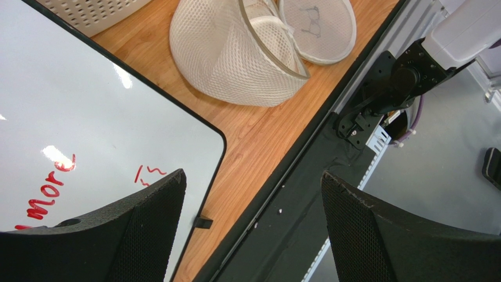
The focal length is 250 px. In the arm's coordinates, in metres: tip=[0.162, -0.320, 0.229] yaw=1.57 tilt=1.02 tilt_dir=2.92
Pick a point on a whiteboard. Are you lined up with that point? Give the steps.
Whiteboard: at (96, 135)
Where the gripper would land, going straight down: (204, 172)
Error right in the image ≈ -0.105 m
Error up in the image ≈ 0.031 m
Image right, in the arm's axes = (cos(yaw), sin(yaw)) = (cos(1.57), sin(1.57)) = (0.001, 1.000)
Image up, in the arm's axes = (-sin(yaw), cos(yaw)) = (-1.000, 0.001)
Move = error right × image right + error up × image up = -0.105 × (0.001, 1.000) + 0.031 × (-1.000, 0.001) = (-0.031, -0.105) m
Goal = tip + move = (0.162, -0.320) + (-0.031, -0.105) = (0.131, -0.425) m
Distance to move = √((-0.031)² + (-0.105)²) = 0.109 m
Lined up (within 0.02 m)? 0.109 ≥ 0.02, so no
